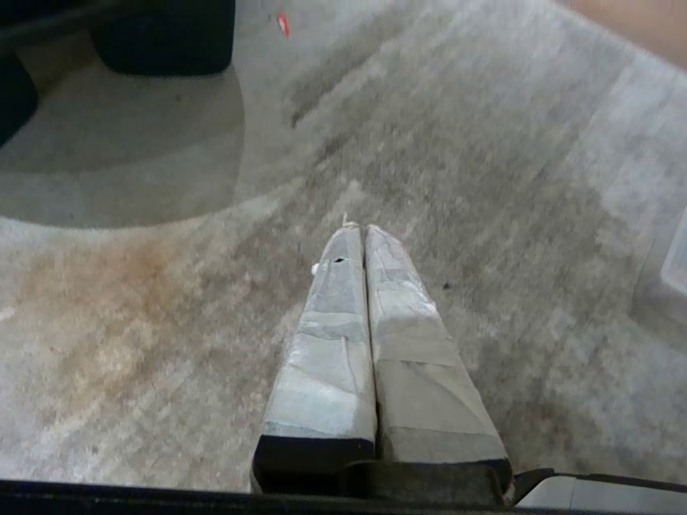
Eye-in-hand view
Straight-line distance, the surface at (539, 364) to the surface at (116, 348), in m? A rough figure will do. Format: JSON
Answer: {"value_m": 0.63}
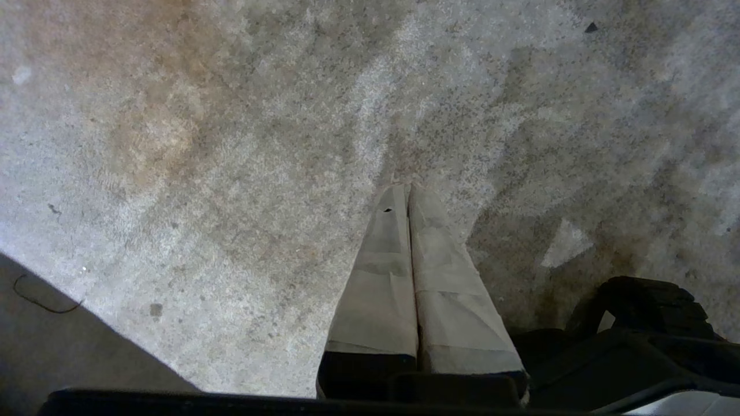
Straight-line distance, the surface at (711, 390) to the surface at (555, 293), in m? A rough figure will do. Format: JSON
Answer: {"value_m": 0.25}
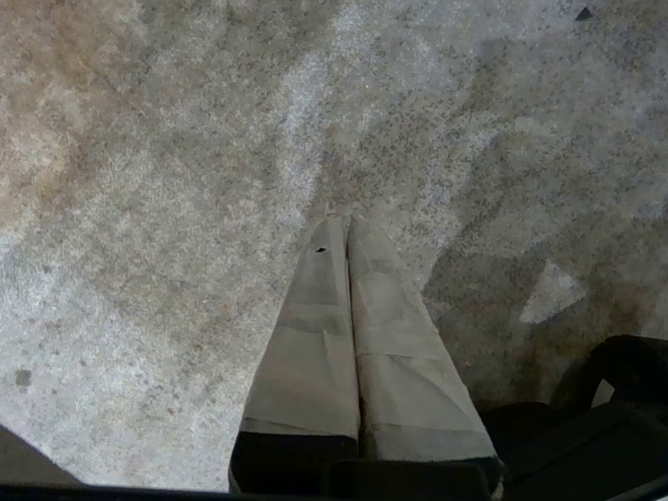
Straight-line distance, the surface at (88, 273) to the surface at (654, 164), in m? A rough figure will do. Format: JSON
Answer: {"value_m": 0.56}
